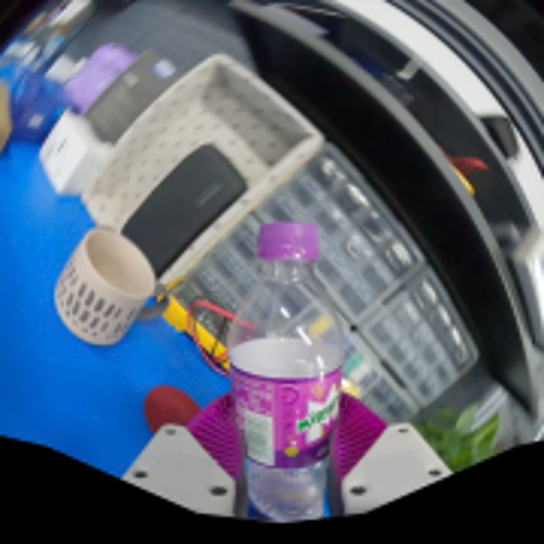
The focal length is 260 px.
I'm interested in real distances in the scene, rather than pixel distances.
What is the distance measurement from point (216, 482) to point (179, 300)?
367 mm

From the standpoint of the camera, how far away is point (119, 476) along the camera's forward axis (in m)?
0.138

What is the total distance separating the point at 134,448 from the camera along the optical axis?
0.577 ft

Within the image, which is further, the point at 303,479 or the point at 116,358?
the point at 116,358

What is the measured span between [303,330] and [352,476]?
6.1 centimetres

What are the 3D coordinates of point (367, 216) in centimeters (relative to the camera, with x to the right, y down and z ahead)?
(16.1, -9.6, 42.3)

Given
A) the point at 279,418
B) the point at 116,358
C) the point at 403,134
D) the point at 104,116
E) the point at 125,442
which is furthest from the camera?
the point at 104,116

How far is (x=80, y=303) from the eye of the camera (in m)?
0.193

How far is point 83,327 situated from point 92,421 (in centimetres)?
9.0

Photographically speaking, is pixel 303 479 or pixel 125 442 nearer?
pixel 303 479

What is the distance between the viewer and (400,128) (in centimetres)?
28.5

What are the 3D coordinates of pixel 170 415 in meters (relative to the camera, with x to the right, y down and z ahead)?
(-0.113, 0.156, 0.244)

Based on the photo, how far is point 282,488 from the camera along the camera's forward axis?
107mm

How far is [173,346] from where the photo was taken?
0.347m

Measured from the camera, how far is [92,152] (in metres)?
0.323

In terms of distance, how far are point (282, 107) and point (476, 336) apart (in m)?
0.741

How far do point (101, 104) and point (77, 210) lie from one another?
22.8 centimetres

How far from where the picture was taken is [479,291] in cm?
40.1

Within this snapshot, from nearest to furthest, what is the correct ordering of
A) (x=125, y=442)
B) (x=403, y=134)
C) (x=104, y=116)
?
1. (x=125, y=442)
2. (x=403, y=134)
3. (x=104, y=116)

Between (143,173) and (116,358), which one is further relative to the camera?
(143,173)

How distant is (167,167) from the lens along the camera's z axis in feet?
1.406

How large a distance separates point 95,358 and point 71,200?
29.5 centimetres

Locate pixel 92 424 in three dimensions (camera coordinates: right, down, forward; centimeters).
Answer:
(-16.0, 13.0, 15.8)
